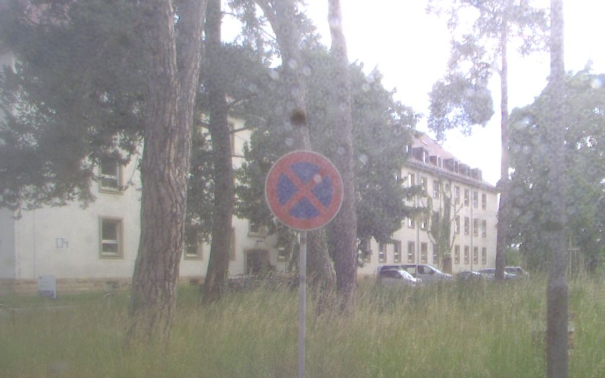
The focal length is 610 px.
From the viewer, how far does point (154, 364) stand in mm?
5982

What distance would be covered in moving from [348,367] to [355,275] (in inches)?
318

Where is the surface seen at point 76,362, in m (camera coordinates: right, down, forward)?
(-2.37, 1.77, 6.60)

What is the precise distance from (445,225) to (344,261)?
193ft

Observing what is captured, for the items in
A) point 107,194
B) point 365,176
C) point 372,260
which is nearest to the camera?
point 365,176

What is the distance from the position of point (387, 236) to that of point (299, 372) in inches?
951

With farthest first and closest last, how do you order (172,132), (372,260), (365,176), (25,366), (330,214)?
1. (372,260)
2. (365,176)
3. (172,132)
4. (25,366)
5. (330,214)

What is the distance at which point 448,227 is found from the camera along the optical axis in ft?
232

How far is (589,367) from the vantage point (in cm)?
391

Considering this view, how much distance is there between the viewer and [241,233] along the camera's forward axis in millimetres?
43317

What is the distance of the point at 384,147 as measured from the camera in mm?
32353

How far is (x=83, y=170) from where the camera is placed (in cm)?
1067

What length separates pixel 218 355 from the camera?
19.5ft

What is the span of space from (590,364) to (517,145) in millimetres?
46938

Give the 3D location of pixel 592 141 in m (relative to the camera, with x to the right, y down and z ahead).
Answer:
(24.77, -4.00, 51.04)

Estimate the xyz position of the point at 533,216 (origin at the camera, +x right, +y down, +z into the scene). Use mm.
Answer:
(17151, 1891, 44166)

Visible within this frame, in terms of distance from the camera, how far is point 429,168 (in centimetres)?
6631

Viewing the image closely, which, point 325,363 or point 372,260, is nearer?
point 325,363

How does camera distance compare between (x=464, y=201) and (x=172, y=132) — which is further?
(x=464, y=201)

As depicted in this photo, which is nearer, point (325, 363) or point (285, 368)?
point (325, 363)

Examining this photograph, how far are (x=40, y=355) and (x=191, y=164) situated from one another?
9.08ft

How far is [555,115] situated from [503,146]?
30485 mm

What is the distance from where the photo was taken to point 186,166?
7957 millimetres
